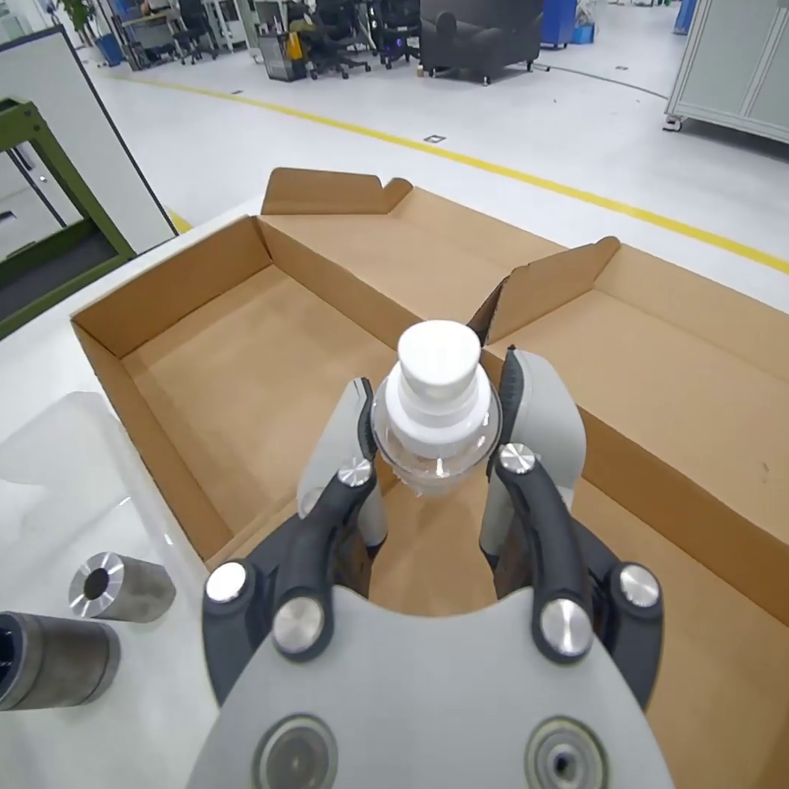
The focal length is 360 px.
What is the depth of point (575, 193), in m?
1.757
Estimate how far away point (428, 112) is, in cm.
260.4
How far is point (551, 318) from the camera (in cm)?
31.7
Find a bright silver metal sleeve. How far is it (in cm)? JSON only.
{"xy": [122, 587], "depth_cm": 20.6}
